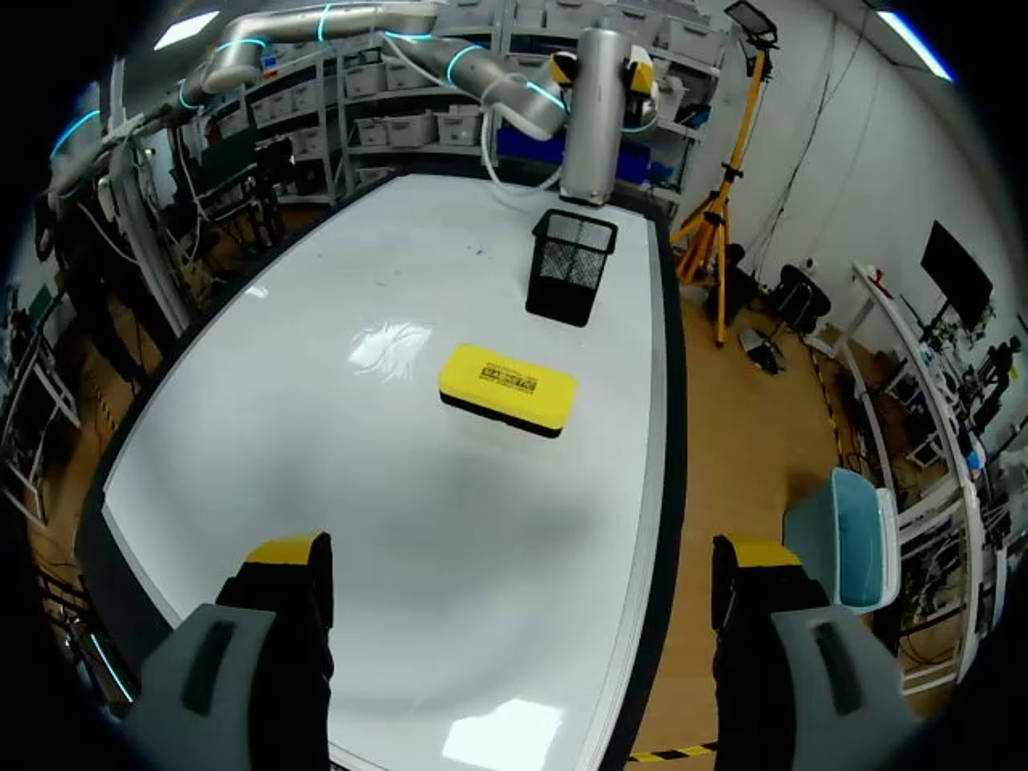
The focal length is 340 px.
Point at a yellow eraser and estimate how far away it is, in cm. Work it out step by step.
Pixel: (522, 394)
Endpoints: (443, 369), (570, 409)
Size in pixels = √((570 − 443)² + (409 − 369)²) = 133 px
Real size ≈ 11.0 cm
Distance from the camera = focal length × real size / size in pixels = 340 × 11.0 / 133 = 28.1 cm
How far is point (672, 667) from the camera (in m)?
0.717
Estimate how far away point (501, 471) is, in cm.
25.5
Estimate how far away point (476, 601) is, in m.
0.193
